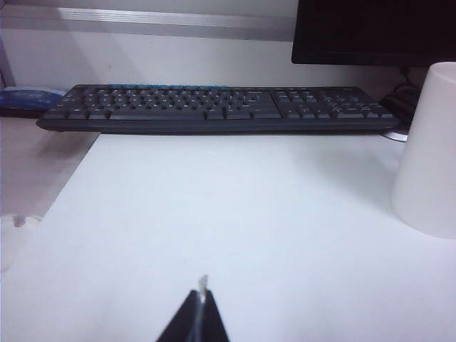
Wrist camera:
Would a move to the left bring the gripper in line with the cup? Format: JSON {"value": false}
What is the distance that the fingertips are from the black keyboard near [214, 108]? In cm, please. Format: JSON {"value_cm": 34.6}
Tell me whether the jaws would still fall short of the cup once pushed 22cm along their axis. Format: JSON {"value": false}
